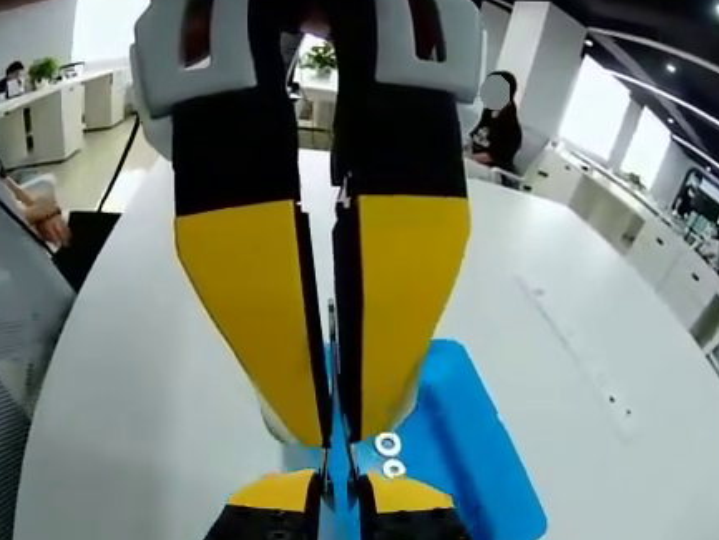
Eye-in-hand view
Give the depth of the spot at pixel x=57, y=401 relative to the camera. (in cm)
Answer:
~18.2 centimeters
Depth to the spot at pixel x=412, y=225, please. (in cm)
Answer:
~6.0 centimeters
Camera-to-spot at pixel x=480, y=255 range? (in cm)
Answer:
~52.9 centimeters
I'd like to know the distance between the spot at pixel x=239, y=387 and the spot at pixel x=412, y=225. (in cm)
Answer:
~23.3 centimeters
